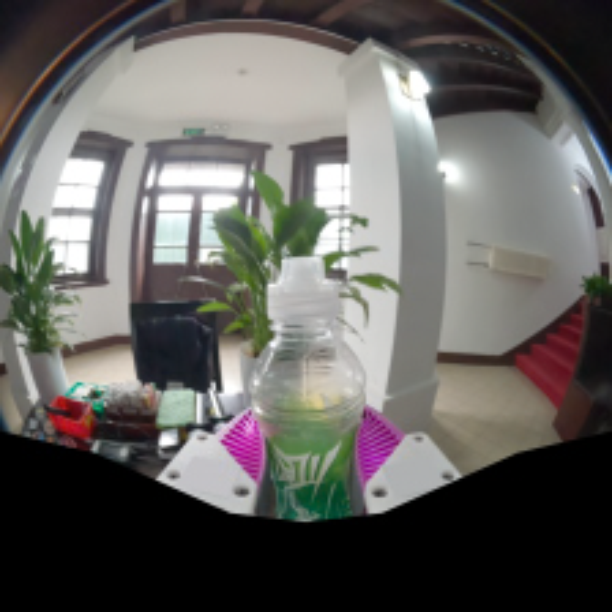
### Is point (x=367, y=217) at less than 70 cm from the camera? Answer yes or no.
No.

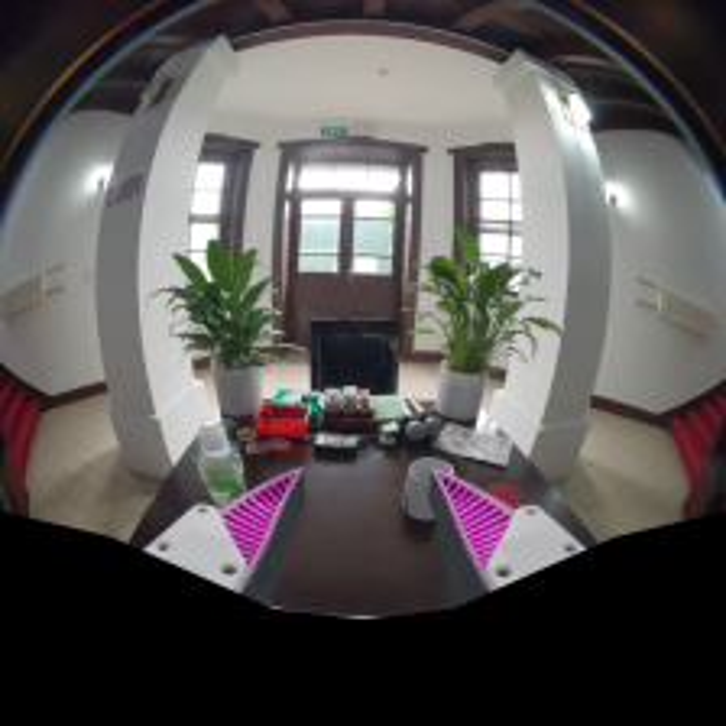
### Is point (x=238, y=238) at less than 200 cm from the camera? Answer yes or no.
No.

